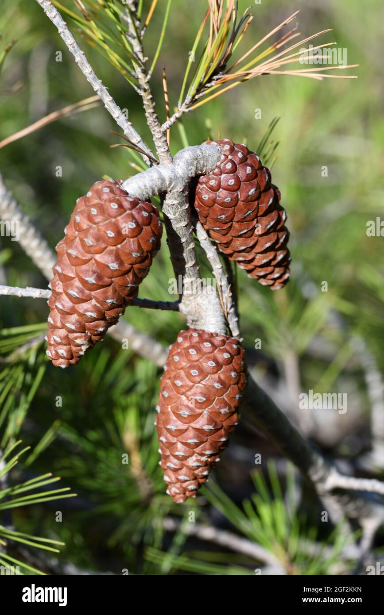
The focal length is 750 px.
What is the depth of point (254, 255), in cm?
37.4
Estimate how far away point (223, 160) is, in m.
0.34
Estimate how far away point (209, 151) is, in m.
0.34
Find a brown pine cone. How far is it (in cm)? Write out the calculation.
Location: (98, 268)
Endpoints: (60, 366), (128, 194)
Size in the image = √((128 − 60)² + (366 − 194)²) = 185 px
Actual size ≈ 7.9 cm
Depth = focal length × actual size / size in the image = 750 × 7.9 / 185 = 32.0 cm
